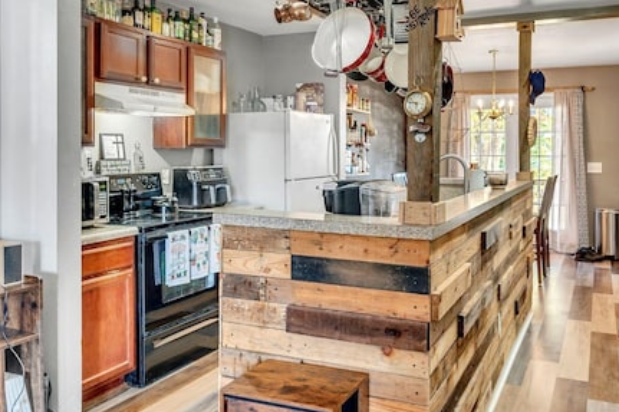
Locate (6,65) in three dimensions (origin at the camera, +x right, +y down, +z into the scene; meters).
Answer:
(-1.40, -0.66, 2.69)

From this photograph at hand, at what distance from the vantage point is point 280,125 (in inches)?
175

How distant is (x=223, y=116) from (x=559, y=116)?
188 inches

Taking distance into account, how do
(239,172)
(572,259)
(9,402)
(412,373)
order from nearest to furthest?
1. (412,373)
2. (9,402)
3. (239,172)
4. (572,259)

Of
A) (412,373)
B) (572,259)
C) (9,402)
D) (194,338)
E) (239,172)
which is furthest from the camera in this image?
(572,259)

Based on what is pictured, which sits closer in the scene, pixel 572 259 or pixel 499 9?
pixel 499 9

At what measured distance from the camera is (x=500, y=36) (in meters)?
5.31

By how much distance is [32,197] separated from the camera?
2692 mm

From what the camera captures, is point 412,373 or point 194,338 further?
point 194,338

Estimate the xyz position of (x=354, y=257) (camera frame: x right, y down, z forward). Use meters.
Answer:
(0.15, 0.17, 1.91)

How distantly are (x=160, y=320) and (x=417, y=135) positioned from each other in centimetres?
227

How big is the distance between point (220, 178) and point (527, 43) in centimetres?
284

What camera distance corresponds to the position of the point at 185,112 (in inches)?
160

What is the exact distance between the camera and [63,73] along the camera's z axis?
2606 millimetres

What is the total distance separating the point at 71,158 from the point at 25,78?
0.42 m

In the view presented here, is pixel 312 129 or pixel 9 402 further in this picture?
pixel 312 129

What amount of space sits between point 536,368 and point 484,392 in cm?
88

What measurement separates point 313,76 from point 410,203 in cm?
359

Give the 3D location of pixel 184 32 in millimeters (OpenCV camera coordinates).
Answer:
(-921, -1293, 4158)

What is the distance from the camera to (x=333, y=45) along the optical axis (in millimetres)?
2522

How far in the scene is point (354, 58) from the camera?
8.12 ft

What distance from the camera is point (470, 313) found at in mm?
2305

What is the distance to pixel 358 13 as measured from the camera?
252cm
